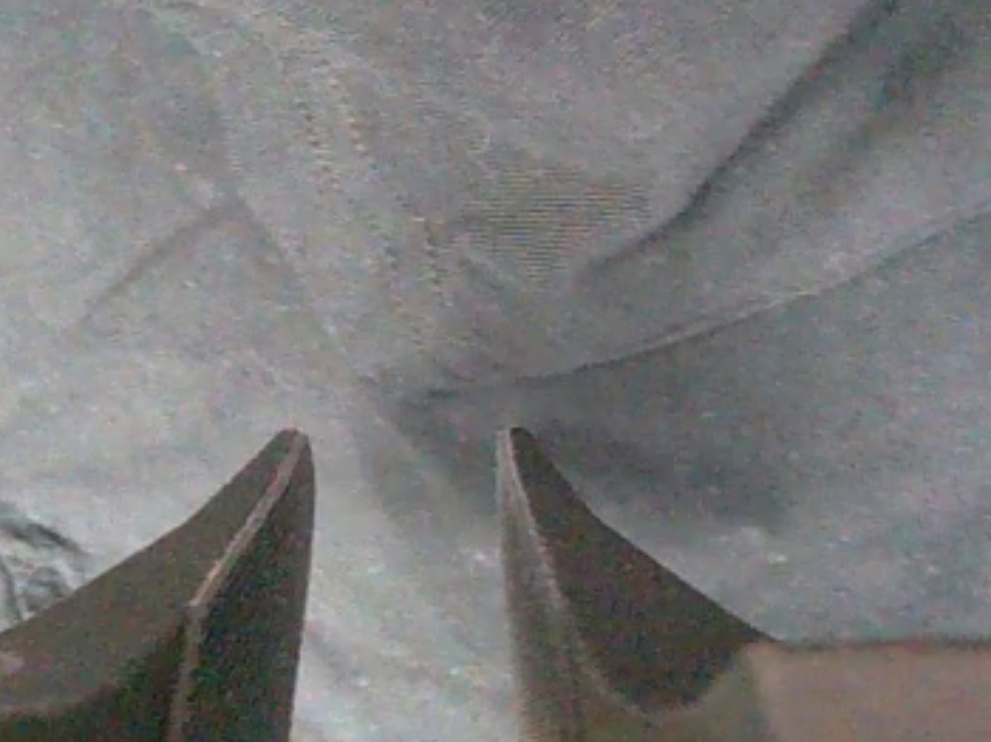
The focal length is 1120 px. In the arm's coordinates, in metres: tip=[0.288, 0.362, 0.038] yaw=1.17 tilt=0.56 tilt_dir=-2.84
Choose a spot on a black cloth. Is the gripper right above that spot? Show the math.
Black cloth: pixel (760, 63)
Where the gripper would land: (441, 406)
Gap right in the image ≈ 0.040 m
Gap up in the image ≈ 0.055 m
Image right, in the arm's axes = (cos(yaw), sin(yaw)) = (cos(1.17), sin(1.17)) = (0.390, 0.921)
Image up, in the arm's axes = (-sin(yaw), cos(yaw)) = (-0.921, 0.390)
Move = gap right · image right + gap up · image up = 0.040 · (0.390, 0.921) + 0.055 · (-0.921, 0.390) = (-0.035, 0.058) m
Goal = tip + move = (0.288, 0.362) + (-0.035, 0.058) = (0.253, 0.420) m
Length of the move = √((-0.035)² + 0.058²) = 0.068 m
Lined up (within 0.02 m)? 0.068 ≥ 0.02, so no
